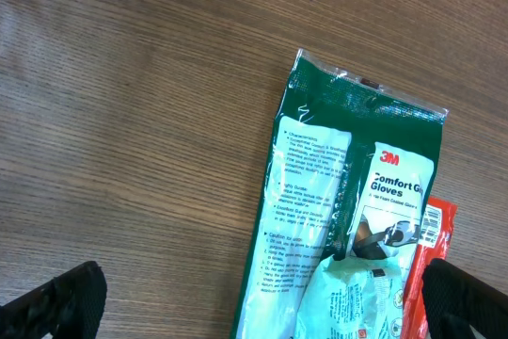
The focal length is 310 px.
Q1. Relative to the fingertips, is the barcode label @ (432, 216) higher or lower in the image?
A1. Higher

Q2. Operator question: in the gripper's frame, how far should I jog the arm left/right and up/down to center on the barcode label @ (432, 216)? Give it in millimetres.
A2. Right by 131 millimetres, down by 65 millimetres

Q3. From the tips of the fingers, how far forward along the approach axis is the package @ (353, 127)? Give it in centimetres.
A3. 13.4 centimetres

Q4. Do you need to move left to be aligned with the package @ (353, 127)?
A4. No

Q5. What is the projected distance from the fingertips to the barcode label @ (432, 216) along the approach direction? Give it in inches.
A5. 5.0 inches

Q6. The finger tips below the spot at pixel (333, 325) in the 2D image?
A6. No

